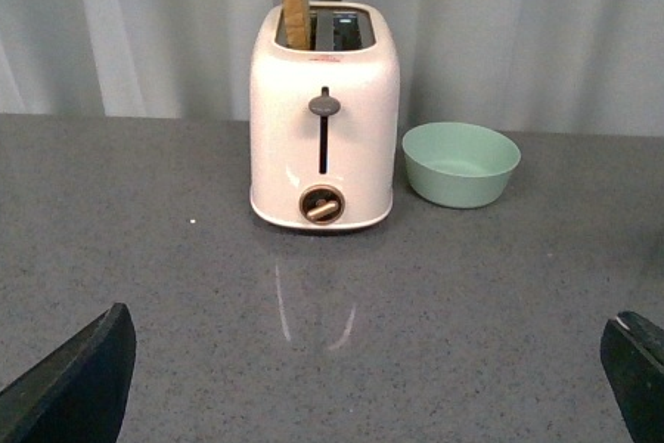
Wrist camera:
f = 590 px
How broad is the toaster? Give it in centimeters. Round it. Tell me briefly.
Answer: About 12 centimetres, judging by the image.
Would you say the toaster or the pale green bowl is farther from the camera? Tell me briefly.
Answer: The pale green bowl is further.
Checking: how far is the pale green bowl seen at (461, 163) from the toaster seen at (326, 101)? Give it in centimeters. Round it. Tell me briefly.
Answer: Just about 27 centimetres.
